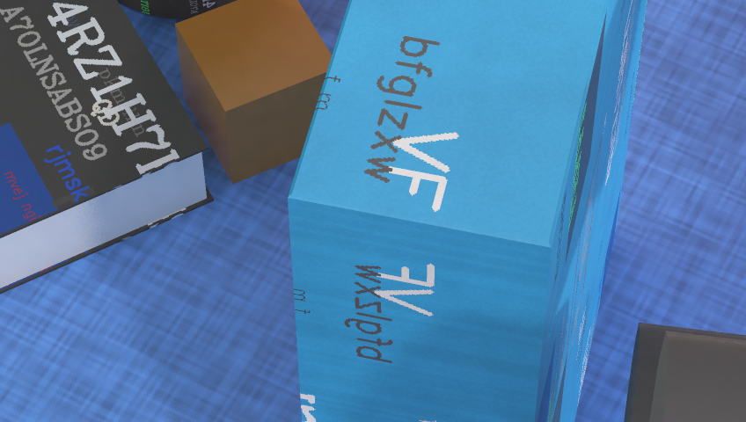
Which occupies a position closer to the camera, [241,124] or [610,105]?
[610,105]

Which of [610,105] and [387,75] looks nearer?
[387,75]

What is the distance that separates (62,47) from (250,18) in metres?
0.07

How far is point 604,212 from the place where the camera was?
2.350 feet

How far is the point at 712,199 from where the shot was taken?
0.84 m

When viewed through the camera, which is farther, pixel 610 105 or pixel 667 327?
pixel 610 105

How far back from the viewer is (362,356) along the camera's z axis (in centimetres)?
54.6

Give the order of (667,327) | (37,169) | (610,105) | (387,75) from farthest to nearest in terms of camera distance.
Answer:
(37,169) > (610,105) > (667,327) > (387,75)

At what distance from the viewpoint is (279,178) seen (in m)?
0.85

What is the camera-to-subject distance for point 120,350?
807 mm

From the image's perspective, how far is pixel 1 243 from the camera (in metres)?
0.80

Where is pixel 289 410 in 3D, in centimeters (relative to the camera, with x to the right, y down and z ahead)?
(-2.8, 6.6, 79.3)

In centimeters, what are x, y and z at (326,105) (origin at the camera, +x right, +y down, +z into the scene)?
(-1.0, -2.3, 51.3)

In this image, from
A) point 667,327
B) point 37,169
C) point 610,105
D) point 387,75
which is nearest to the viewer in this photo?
point 387,75

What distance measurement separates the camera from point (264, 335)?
810mm

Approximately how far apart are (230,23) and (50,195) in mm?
89

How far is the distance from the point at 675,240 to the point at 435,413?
28.8 centimetres

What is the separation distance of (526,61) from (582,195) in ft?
0.21

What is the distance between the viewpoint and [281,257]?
0.83m

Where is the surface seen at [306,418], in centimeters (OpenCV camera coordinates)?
(-1.6, 5.0, 57.6)

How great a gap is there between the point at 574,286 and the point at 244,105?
22.2 cm

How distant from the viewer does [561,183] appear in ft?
1.64

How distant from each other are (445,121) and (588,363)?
306 mm
